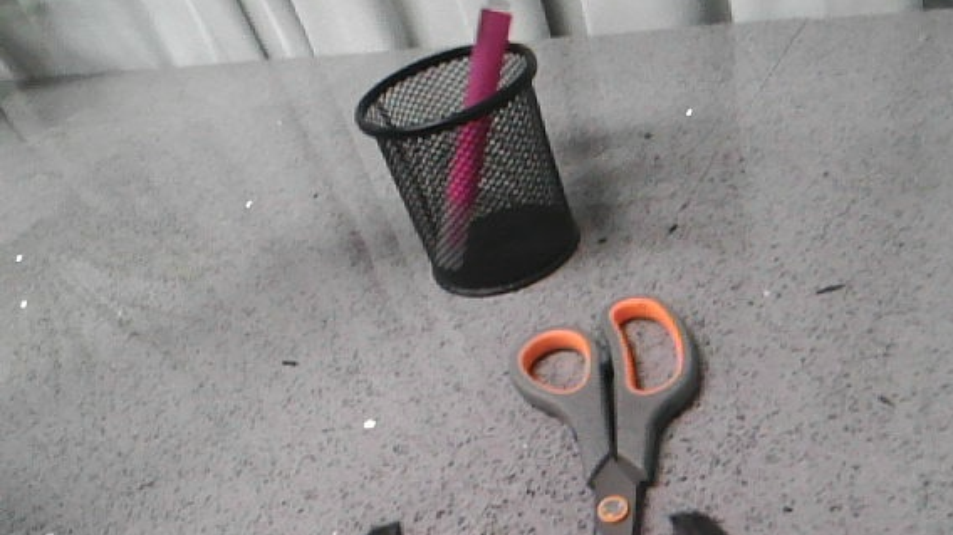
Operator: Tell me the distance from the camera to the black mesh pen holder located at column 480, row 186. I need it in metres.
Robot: 0.391 metres
